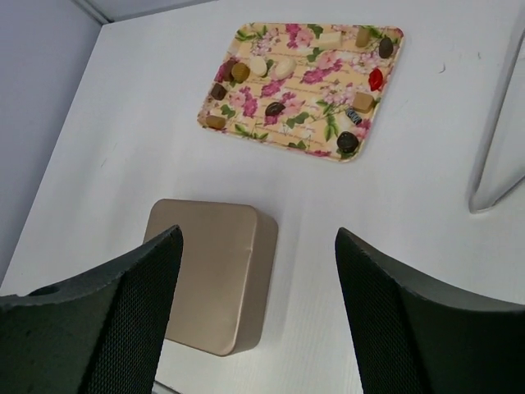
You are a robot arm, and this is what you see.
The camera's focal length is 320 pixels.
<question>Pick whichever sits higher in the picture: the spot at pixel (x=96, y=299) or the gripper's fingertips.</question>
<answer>The gripper's fingertips.</answer>
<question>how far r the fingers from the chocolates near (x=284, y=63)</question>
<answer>17.0 inches.</answer>
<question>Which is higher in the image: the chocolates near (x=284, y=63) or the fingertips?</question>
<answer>The chocolates near (x=284, y=63).</answer>
